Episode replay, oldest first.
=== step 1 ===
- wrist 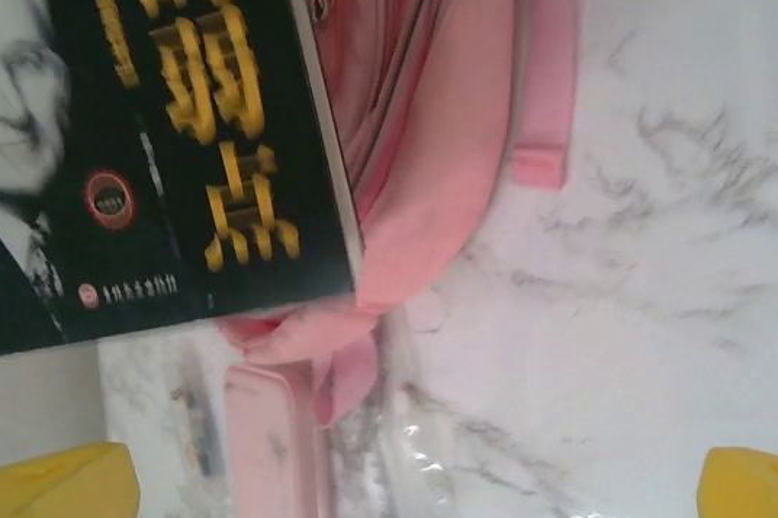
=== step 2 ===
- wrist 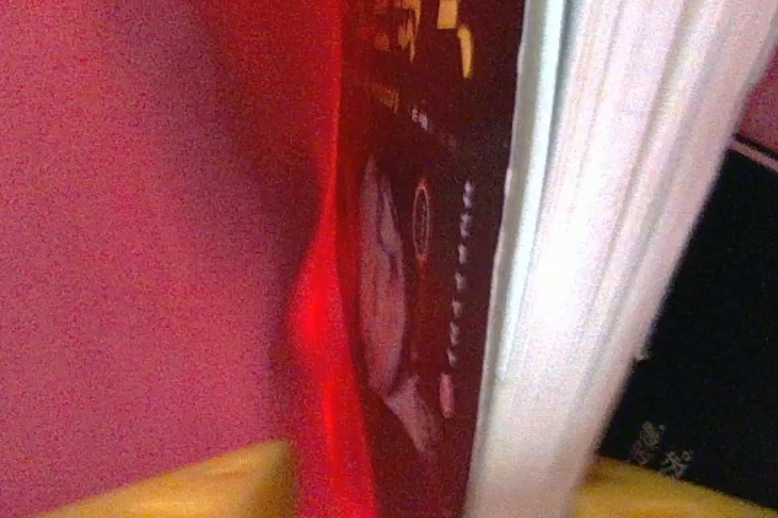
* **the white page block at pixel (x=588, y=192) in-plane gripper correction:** right: 0.6 inches and up: 2.1 inches
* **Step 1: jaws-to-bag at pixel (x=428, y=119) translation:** right: 0.2 inches, up: 0.9 inches and forward: 6.1 inches
